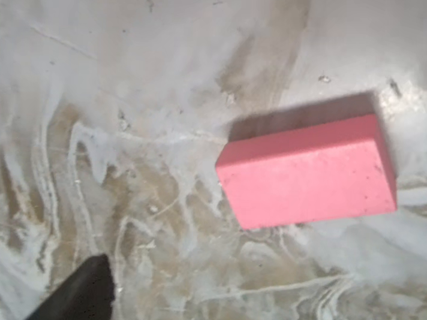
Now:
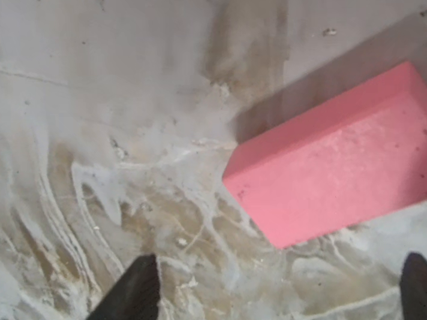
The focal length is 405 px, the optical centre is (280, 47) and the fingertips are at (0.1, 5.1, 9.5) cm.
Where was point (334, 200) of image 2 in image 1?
[298, 201]
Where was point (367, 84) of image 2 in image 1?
[342, 123]
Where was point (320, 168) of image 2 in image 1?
[294, 175]
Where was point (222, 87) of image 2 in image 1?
[229, 96]
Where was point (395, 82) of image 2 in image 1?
[364, 127]
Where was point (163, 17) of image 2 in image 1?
[198, 32]
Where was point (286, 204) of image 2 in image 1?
[259, 196]
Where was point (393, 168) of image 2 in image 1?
[347, 187]
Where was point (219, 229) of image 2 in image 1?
[189, 205]
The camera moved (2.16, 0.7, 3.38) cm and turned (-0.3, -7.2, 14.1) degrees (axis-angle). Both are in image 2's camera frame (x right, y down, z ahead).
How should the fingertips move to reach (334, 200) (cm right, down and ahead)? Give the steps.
Match in image 1: (298, 201)
Lens distortion: small, but non-square pixels can throw off triangulation
Depth by eye ≈ 10.7 cm
Right of the camera ≈ 1.4 cm
Down from the camera ≈ 3.8 cm
From the fingertips = (right, down, depth) − fingertips = (1.4, 3.8, 10.7) − (0.1, 5.1, 9.5) = (1.3, -1.3, 1.2) cm
Is that point where the fingertips would close? no
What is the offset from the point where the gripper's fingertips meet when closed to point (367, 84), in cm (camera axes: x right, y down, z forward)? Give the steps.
Match in image 1: (342, 123)
Lens distortion: small
With the camera's turn undone = (342, 123) rotated by (0.3, 7.2, -14.1) degrees = (412, 99)
Disparity in x = 412 − 367 = 45 px
Pixels from centre = 412 − 280 = 132 px
Depth = (focal length × move right − pixels from centre × move ahead) / disparity = (405 × 2.16 − 132 × 3.38) / 45 = (874.8 − 446.16) / 45 = 428.64 / 45 = 9.5 cm
Right of the camera = (x − centre x) × depth / focal length = (367 − 280) × 9.5 / 405 = 2.0 cm
Down from the camera = (y − centre y) × depth / focal length = (84 − 47) × 9.5 / 405 = 0.9 cm
From the fingertips = (right, down, depth) − fingertips = (2.0, 0.9, 9.5) − (0.1, 5.1, 9.5) = (1.9, -4.2, 0.0) cm
Is that point where the fingertips would close? no
